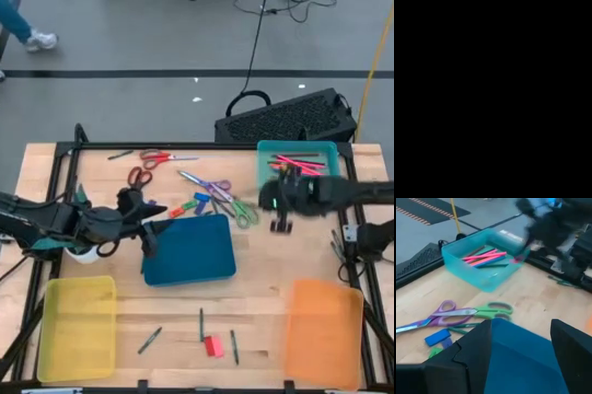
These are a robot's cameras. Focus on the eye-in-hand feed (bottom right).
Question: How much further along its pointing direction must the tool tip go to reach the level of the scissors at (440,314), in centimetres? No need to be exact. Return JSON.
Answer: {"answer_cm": 27}

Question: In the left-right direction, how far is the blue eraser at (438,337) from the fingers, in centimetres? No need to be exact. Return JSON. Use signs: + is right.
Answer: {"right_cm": -15}

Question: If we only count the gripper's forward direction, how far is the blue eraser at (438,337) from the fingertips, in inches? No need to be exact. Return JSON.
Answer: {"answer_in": 8}

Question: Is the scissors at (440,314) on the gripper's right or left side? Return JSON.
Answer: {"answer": "left"}

